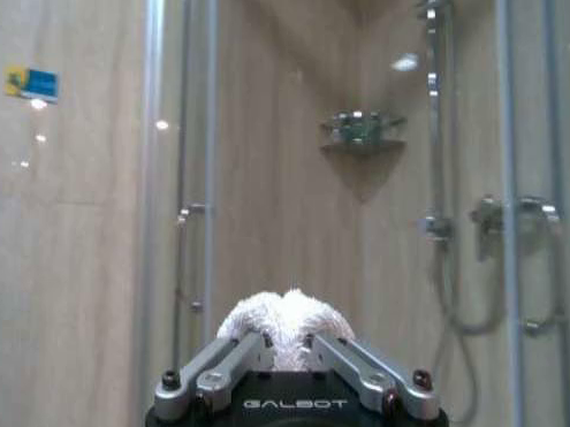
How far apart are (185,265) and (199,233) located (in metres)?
0.05

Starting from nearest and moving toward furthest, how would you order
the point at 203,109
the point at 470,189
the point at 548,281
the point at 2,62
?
the point at 548,281
the point at 203,109
the point at 2,62
the point at 470,189

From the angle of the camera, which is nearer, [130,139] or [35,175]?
[35,175]

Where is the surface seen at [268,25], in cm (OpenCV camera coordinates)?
(-6.3, -51.8, 136.9)

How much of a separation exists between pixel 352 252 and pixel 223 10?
82.7cm

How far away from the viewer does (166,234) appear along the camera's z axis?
1.09 m

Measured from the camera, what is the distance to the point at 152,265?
3.480 feet

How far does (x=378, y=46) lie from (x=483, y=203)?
658 mm

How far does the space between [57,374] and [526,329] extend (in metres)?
1.05

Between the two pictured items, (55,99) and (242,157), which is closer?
(55,99)

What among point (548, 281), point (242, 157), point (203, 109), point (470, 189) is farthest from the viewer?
point (242, 157)

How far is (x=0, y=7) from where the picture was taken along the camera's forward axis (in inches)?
37.38

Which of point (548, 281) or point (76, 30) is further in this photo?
point (76, 30)

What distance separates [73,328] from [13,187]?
0.32 metres

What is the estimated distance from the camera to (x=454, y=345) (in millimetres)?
1152

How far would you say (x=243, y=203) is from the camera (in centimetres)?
127.5

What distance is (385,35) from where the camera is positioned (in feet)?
4.84

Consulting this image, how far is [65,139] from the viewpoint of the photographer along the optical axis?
1.01 meters

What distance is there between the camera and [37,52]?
986 mm

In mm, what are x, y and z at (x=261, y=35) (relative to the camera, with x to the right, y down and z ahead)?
(-87, -487, 1352)

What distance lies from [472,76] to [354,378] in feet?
3.92

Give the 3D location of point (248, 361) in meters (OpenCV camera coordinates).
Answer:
(-0.016, 0.047, 0.157)

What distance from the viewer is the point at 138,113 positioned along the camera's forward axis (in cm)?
111.0
